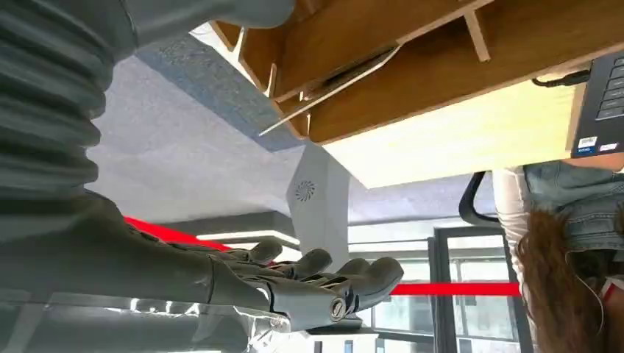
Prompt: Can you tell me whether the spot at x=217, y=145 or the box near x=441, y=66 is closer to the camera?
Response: The box near x=441, y=66.

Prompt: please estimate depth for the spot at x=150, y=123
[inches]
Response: About 74.8 in.

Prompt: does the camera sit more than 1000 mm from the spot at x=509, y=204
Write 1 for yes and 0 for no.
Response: 0

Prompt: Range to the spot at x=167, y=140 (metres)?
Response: About 2.083 m.

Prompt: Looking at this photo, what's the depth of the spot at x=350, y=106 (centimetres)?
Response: About 17.7 cm.

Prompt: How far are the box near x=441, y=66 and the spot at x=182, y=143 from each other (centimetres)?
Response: About 216.1 cm.

